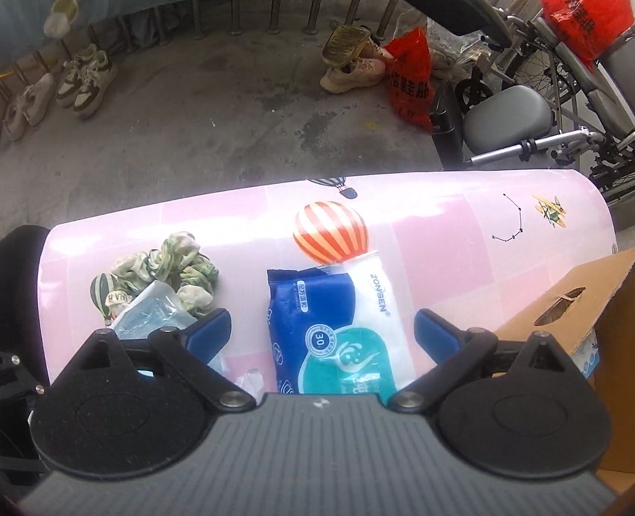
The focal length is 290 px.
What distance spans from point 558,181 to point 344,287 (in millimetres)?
424

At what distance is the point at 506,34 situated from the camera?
0.473 metres

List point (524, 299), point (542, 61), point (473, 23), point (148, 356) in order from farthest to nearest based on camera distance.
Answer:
point (542, 61) → point (473, 23) → point (524, 299) → point (148, 356)

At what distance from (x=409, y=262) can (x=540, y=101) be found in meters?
0.593

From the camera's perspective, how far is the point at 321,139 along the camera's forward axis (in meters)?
0.858

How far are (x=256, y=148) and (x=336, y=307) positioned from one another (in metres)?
0.716

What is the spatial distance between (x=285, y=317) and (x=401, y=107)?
2.980 feet

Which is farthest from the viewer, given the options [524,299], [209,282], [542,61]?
[542,61]

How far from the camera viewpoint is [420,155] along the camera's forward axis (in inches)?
35.64

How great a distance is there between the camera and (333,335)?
7.71 inches

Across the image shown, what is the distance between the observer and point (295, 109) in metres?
0.873

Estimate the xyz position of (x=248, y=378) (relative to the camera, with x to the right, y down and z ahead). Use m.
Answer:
(-0.057, 0.105, 0.208)

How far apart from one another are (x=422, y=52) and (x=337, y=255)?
801 mm

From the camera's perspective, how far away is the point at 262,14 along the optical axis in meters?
0.911

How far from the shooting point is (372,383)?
18.6 centimetres

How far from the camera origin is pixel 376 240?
26.2 centimetres

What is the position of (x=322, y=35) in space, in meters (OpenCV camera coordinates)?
(0.000, -0.843, 1.002)

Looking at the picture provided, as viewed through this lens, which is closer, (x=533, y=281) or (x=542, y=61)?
(x=533, y=281)

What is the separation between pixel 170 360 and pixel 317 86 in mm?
1015

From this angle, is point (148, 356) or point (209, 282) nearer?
point (148, 356)

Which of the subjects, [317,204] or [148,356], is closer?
[148,356]

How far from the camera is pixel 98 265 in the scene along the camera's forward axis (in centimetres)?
21.9

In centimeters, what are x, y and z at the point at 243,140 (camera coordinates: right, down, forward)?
(-22.9, -29.8, 81.6)
